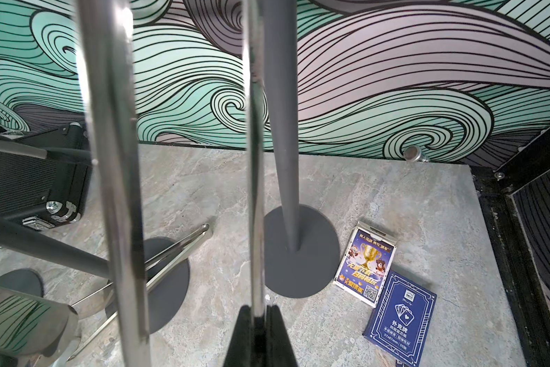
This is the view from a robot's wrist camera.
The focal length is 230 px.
Which way should I slide the picture under the crop box to centre the black latched case @ (x=30, y=190), left or right? Answer: right
If you covered the right half of this photo with your hand, would most of the blue box @ (x=398, y=324) still be visible? Answer: no
